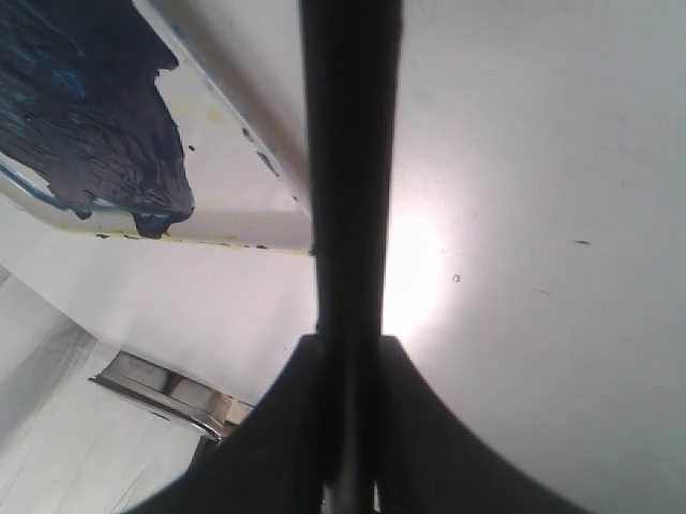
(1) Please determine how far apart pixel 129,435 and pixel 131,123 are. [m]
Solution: About 1.241m, straight-line.
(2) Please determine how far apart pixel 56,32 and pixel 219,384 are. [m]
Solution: About 0.664m, straight-line.
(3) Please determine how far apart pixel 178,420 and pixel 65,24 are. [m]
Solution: About 0.808m, straight-line.
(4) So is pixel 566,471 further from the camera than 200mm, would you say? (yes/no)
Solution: Yes.
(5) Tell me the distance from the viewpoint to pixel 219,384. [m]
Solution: About 0.777m.
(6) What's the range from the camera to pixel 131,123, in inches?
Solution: I'd estimate 8.6in.
